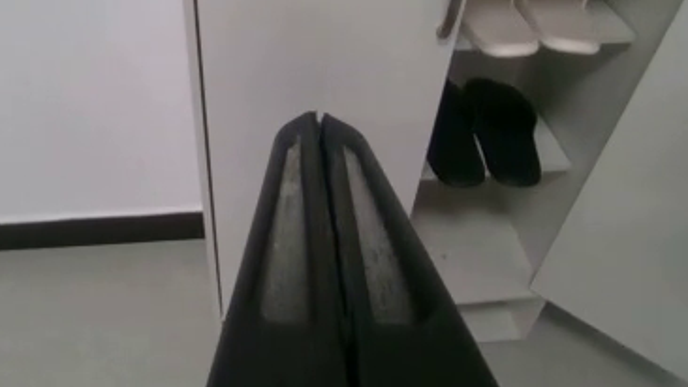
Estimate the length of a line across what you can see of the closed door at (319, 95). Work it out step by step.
True size ≈ 28.1 cm
Opposite edges: (197, 100), (440, 91)
Size in the image = √((440 − 197)² + (100 − 91)²) = 243 px
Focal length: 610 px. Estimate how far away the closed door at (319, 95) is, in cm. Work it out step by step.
Depth = focal length × true size ÷ size in the image = 610 × 28.1 ÷ 243 = 70.5 cm
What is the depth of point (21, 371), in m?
1.151
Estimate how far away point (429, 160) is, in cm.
95.1
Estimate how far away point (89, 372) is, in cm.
115.3
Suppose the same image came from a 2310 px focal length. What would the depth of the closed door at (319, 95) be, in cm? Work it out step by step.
Depth = focal length × true size ÷ size in the image = 2310 × 28.1 ÷ 243 = 267.1 cm
